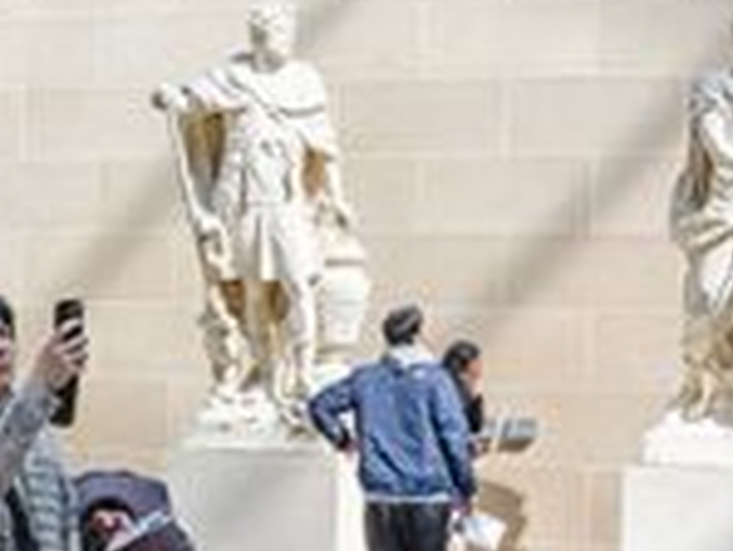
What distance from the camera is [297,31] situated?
1489 centimetres

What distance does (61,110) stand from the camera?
1522 centimetres

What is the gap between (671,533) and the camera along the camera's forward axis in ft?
41.5

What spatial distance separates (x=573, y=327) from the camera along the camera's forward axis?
47.2 feet

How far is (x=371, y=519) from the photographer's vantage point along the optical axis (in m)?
11.5

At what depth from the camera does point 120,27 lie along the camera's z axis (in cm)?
1516

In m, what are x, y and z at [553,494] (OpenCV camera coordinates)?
(0.98, 1.18, 14.39)

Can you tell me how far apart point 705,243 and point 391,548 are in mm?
2173

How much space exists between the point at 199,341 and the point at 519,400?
1.82 m

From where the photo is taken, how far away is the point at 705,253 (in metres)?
12.5

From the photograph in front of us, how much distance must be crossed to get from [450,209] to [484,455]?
4.51 ft

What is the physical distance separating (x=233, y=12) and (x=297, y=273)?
2.47 metres

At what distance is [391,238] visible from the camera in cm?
1468

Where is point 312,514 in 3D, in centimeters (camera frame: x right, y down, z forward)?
(-27, 117, 1290)

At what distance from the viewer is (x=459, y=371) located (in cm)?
1287

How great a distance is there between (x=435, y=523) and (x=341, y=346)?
2.60 m

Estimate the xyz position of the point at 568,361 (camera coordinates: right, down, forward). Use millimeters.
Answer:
(1058, 463, 14375)

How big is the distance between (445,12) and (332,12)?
644 mm
